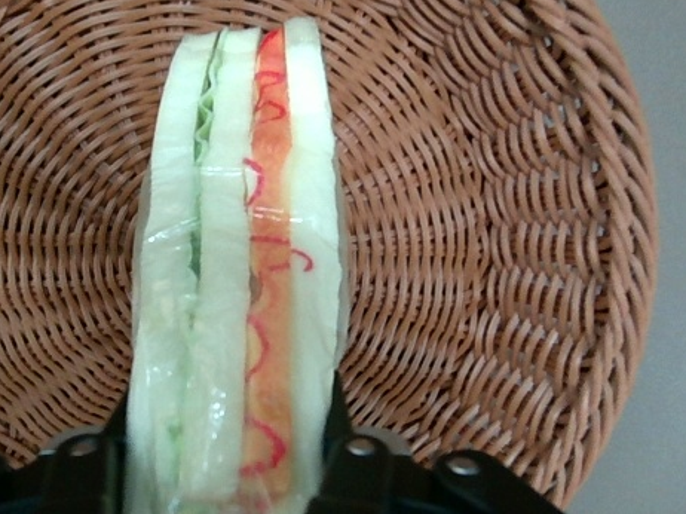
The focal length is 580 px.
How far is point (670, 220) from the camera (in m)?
0.24
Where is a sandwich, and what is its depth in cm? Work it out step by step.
Location: (241, 251)
Edge pixels: (132, 287), (347, 295)
Apparent size = sqrt((347 - 132)^2 + (295 - 287)^2) = 215 px
Real size ≈ 5.2 cm
Distance from the camera = focal length * real size / apparent size = 580 * 5.2 / 215 = 14.0 cm
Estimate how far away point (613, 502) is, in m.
0.26
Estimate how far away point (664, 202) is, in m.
0.24
